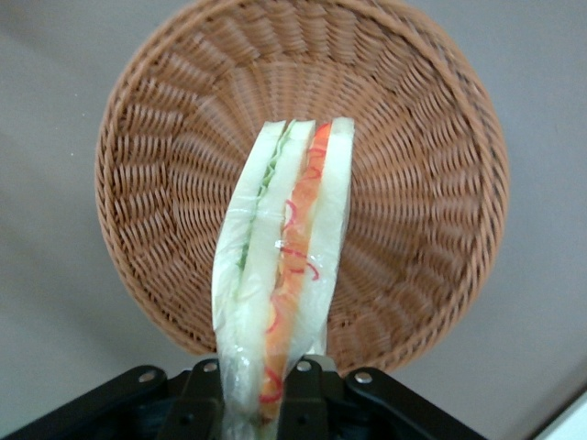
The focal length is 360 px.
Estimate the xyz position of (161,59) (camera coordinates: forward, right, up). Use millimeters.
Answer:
(242, -92, 114)

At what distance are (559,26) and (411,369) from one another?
29.2cm

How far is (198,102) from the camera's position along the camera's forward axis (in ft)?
0.927

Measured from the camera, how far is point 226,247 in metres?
0.136

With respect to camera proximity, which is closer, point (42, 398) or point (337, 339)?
point (337, 339)

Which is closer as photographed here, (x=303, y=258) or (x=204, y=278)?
(x=303, y=258)

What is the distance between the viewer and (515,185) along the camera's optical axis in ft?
0.901

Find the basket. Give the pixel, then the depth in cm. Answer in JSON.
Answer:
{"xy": [422, 211], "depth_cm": 27.5}

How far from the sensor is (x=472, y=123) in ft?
0.700

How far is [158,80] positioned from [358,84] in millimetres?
145

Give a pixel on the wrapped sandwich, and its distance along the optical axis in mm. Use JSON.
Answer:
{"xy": [285, 266], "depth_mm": 128}

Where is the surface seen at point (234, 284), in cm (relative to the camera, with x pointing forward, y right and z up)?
(12.5, -2.2, -2.1)

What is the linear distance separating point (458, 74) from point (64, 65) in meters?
0.317

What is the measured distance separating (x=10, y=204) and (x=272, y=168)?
331 mm

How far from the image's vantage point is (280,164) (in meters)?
0.159

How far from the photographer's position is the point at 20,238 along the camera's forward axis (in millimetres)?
355

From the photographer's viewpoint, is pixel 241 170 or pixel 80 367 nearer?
pixel 241 170

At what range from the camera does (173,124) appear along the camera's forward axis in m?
0.286

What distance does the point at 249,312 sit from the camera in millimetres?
119
